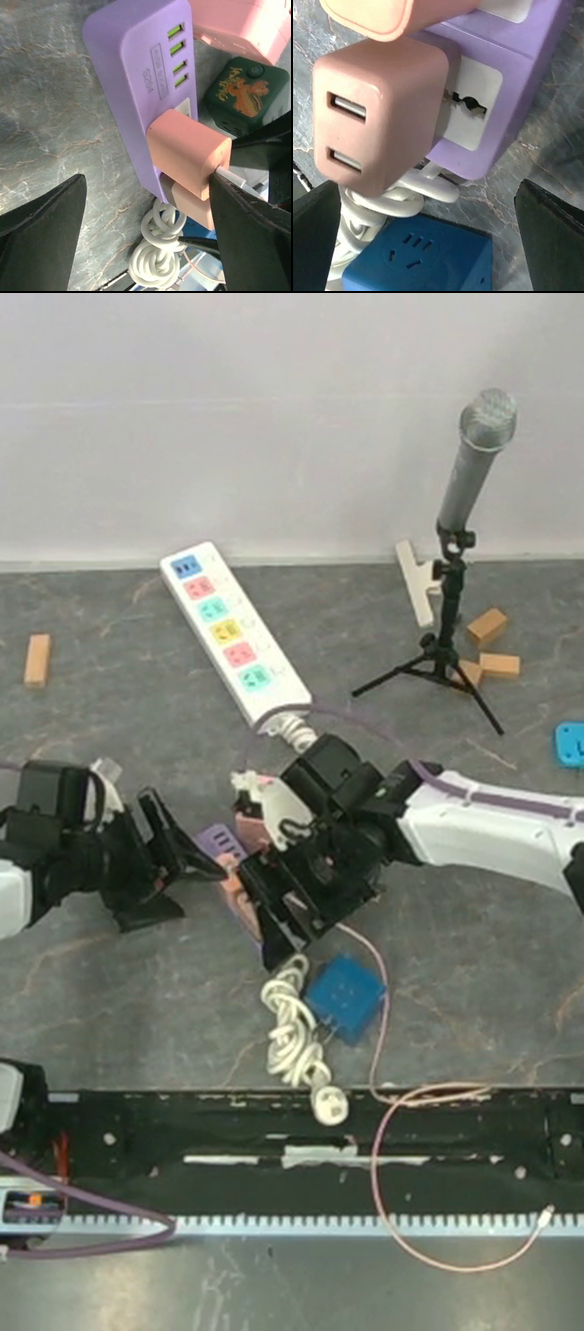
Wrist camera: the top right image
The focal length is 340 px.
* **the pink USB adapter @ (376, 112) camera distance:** 8.5 cm.
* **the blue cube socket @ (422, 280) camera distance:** 16.1 cm.
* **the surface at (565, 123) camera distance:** 13.9 cm.
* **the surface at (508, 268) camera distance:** 19.1 cm.
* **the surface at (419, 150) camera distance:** 11.0 cm.
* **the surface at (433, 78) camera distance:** 9.5 cm.
